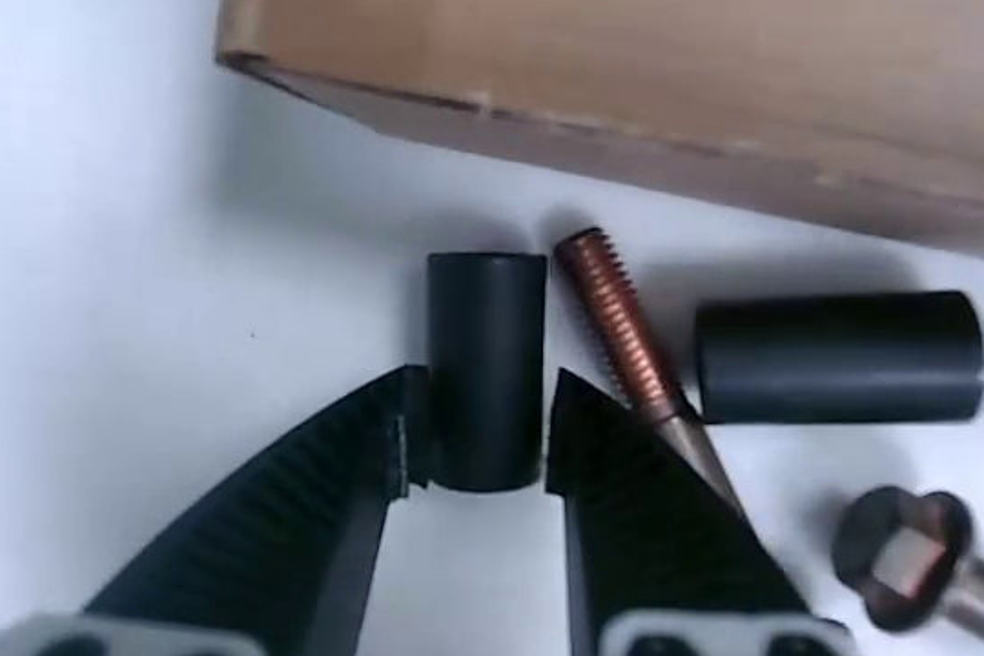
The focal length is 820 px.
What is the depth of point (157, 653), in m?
0.076
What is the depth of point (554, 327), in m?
0.144
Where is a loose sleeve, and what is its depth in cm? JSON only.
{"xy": [839, 359], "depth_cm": 11.8}
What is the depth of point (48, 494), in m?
0.159
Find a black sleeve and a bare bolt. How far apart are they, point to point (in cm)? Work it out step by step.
Black sleeve: pixel (485, 363), depth: about 13.1 cm
Bare bolt: pixel (624, 343), depth: about 13.2 cm
Difference across the image: about 2.3 cm
Depth difference = 13.2 - 13.1 = 0.1 cm
Distance = sqrt(difference across the image^2 + depth difference^2) = sqrt(2.3^2 + 0.1^2) = 2.3 cm
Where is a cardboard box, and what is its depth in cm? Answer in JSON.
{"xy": [609, 24], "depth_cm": 13.8}
